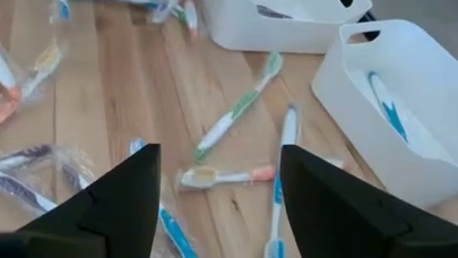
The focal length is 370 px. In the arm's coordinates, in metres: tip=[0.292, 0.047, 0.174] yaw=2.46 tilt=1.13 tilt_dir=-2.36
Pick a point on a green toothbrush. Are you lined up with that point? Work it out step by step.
Green toothbrush: pixel (273, 66)
Spot straight below the gripper: below the picture
Offset right in the picture ≈ 0.133 m
Offset up in the picture ≈ 0.263 m
Picture right, in the arm's axes = (cos(yaw), sin(yaw)) = (cos(2.46), sin(2.46)) = (-0.777, 0.630)
Picture up, in the arm's axes = (-sin(yaw), cos(yaw)) = (-0.630, -0.777)
Move = offset right × picture right + offset up × picture up = 0.133 × (-0.777, 0.630) + 0.263 × (-0.630, -0.777) = (-0.269, -0.121) m
Goal = tip + move = (0.292, 0.047) + (-0.269, -0.121) = (0.023, -0.074) m
Distance to move = √((-0.269)² + (-0.121)²) = 0.295 m
Lined up (within 0.02 m)? 0.295 ≥ 0.02, so no
